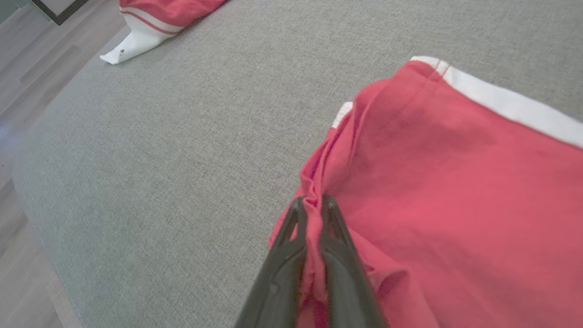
Q1. Judging from the image, how far is the fabric at 483,182 from the spot at 257,262?
A1. Approximately 5.1 inches.

Q2. Q: distance between the spot at 342,285 and the spot at 11,319?
A2. Approximately 40.4 inches.

Q3. Depth of the spot at 238,79 from the viewer?
A3. Approximately 9.6 inches.

Q4. Work out how far the spot at 483,45 is from the spot at 238,79.
A4. Approximately 7.3 inches.

